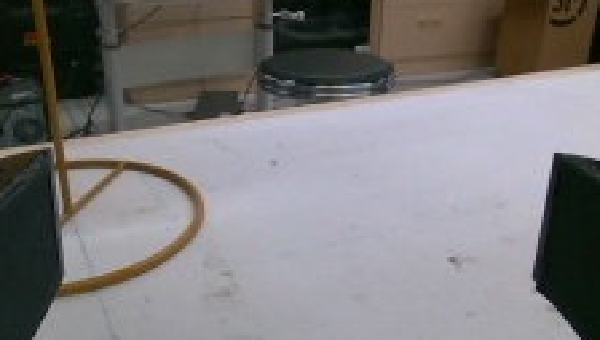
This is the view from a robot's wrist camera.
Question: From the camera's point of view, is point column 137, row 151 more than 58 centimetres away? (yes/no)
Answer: No.

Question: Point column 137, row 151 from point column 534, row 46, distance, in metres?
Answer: Estimated: 2.851 metres.

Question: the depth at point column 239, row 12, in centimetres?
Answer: Looks like 258.8 centimetres.

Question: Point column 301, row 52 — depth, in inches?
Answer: I'd estimate 59.1 inches.

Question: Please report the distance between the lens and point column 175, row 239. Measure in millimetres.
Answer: Maybe 315 millimetres.

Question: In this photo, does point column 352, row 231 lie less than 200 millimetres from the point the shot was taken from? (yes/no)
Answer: No.

